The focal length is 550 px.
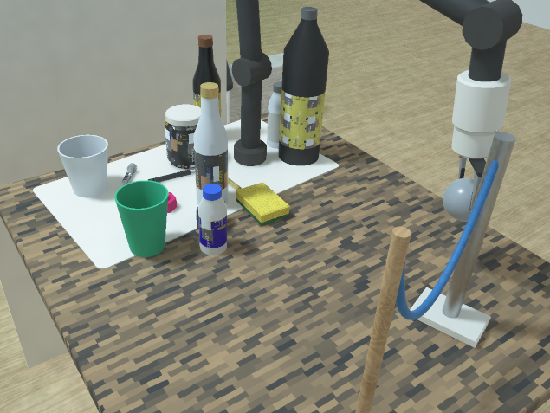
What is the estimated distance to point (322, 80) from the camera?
3.531 feet

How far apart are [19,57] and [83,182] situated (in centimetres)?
47.2

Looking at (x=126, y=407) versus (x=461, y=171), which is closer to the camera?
(x=126, y=407)

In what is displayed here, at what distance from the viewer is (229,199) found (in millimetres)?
1054

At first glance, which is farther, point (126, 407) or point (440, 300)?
point (440, 300)

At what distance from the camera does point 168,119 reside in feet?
3.569

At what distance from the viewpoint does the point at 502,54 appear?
0.725 meters

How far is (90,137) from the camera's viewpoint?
3.435 ft

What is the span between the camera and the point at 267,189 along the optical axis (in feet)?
3.425

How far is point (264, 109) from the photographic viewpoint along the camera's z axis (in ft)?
9.599

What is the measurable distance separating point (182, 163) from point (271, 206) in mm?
240

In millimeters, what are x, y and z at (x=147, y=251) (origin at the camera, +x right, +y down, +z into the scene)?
(-208, 73, 898)

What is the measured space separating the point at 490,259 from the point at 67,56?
1061 millimetres

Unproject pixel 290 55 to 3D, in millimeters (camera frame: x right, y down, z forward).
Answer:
(29, -284, 1045)

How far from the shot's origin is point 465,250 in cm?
74.1

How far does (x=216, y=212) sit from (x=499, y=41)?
0.464 m
